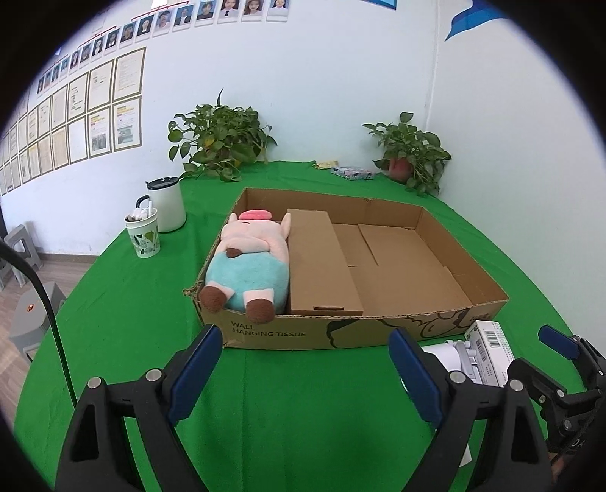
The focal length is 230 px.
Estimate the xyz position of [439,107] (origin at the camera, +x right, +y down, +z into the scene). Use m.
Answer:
(0.778, -0.892, 0.951)

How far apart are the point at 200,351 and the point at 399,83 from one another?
1544mm

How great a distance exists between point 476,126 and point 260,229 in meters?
1.11

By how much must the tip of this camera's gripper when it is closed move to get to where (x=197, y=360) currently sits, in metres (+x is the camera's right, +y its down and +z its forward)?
(-0.043, 0.005, -0.051)

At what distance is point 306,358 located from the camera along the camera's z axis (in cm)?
26.7

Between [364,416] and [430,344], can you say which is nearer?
[364,416]

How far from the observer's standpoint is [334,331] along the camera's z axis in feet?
0.82

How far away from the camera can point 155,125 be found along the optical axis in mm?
992

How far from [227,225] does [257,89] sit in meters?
1.13

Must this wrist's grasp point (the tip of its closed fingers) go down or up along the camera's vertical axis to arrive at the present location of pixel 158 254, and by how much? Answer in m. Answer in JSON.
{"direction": "up", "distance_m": 0.047}

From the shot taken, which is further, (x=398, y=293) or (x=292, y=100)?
(x=292, y=100)

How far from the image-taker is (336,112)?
43.80 inches

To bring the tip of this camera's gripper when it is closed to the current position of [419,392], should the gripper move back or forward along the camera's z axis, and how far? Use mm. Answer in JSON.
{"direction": "back", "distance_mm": 59}

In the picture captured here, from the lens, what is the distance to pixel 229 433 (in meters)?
0.18

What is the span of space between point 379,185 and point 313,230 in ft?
2.69

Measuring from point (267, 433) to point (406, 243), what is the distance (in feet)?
1.67

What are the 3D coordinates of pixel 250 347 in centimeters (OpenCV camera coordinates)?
(-6.7, 10.6, 26.2)

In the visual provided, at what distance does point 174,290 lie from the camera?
327 millimetres

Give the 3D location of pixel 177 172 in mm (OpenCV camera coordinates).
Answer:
(-784, -542, 1185)

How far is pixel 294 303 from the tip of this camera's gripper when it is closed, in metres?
0.12

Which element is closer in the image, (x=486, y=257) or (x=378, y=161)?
(x=486, y=257)

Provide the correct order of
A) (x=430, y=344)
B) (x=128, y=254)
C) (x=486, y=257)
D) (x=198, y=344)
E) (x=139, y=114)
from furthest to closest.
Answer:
(x=139, y=114)
(x=486, y=257)
(x=128, y=254)
(x=430, y=344)
(x=198, y=344)

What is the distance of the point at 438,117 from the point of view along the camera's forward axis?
38.96 inches

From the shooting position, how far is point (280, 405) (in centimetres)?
21.4

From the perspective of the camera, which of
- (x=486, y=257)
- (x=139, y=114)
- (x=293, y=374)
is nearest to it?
(x=293, y=374)

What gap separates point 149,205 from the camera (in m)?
0.39

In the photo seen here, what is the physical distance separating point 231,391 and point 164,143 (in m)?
1.43
